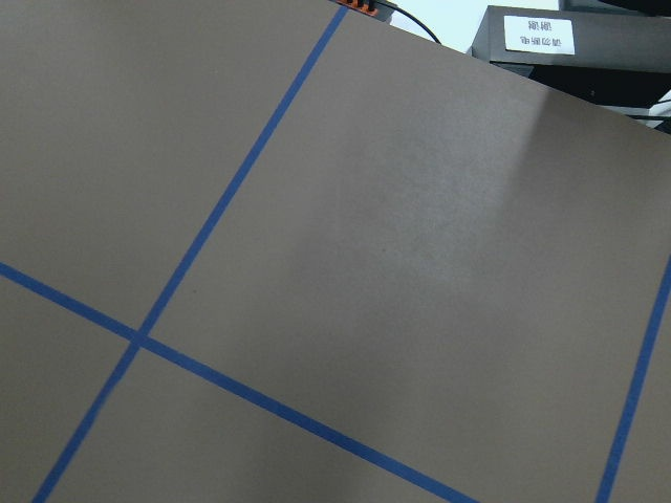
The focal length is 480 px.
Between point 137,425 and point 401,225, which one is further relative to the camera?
point 401,225

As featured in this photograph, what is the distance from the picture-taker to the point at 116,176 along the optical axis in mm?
460

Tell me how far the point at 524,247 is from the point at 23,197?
18.46 inches

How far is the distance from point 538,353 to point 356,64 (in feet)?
1.08

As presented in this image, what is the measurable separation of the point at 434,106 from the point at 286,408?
1.052 ft

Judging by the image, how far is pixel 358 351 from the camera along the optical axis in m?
0.41

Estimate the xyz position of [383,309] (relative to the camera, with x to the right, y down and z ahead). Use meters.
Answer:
(0.042, 0.053, 0.426)

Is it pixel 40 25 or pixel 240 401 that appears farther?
pixel 40 25

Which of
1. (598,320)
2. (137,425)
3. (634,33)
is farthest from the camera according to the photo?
(634,33)

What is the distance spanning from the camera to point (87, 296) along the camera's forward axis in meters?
0.43

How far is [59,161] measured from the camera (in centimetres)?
46.4

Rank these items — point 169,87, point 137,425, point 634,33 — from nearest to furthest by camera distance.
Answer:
point 137,425, point 169,87, point 634,33

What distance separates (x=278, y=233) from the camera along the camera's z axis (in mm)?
445

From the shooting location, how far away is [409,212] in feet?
1.49

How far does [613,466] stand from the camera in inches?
15.41

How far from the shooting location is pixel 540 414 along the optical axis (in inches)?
15.84

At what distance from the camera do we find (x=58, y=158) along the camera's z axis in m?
0.46

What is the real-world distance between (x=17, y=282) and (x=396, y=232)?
0.34 meters

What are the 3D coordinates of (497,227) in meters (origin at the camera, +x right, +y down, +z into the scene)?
(0.150, -0.020, 0.450)

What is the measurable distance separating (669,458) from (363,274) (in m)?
0.29

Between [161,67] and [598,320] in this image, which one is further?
[161,67]

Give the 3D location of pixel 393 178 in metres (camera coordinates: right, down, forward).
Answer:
(0.055, -0.068, 0.463)

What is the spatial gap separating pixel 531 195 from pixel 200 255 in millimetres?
314
